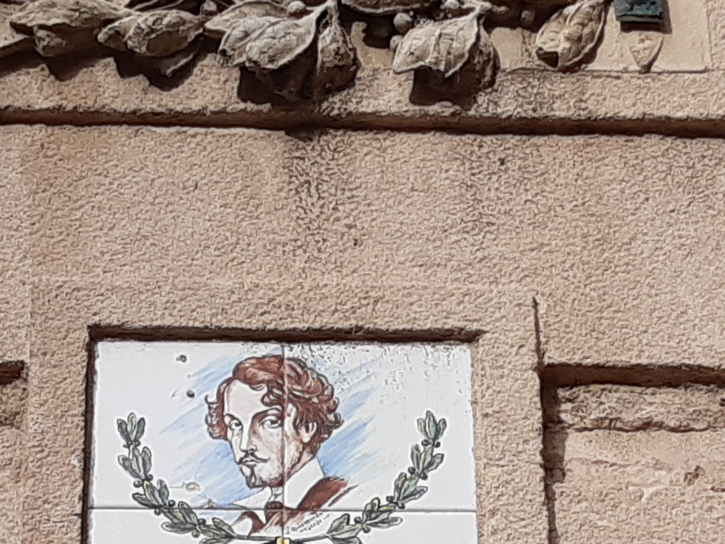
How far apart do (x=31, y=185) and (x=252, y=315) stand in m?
0.46

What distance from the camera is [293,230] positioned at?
10.4 feet

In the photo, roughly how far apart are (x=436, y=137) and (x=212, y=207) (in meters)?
0.42

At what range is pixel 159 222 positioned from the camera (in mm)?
3144

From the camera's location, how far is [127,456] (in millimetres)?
2938

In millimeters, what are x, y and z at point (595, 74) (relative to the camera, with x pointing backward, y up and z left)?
(-3302, 348, -412)

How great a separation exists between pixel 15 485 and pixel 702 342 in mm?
1151

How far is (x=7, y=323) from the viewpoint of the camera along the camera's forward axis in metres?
3.04

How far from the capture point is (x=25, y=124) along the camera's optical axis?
3.23 m

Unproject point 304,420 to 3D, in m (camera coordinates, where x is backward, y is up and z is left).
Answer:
(-2.97, -0.24, 0.09)

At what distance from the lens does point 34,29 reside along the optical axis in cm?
320

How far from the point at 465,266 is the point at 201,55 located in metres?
0.61

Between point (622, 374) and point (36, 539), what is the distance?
100 centimetres

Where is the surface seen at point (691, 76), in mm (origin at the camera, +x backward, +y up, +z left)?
(-3307, 345, -581)

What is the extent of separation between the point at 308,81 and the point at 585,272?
0.58 meters

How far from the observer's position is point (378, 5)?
3274 millimetres

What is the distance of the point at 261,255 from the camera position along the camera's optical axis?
3.12 metres

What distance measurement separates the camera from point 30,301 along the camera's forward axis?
9.99 ft
